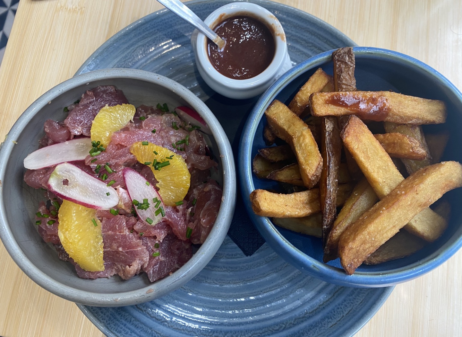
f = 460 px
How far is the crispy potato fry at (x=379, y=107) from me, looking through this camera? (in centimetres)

Looks like 27.0 centimetres.

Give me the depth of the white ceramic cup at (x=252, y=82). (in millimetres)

Somewhere near 319 millimetres.

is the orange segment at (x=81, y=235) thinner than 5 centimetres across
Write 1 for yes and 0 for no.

1

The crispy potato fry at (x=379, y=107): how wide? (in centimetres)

The crispy potato fry at (x=379, y=107): about 1.8 centimetres.

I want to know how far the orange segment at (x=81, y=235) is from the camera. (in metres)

Close to 0.277 metres.

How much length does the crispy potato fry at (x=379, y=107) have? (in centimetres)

Best guess, 8.0 centimetres.

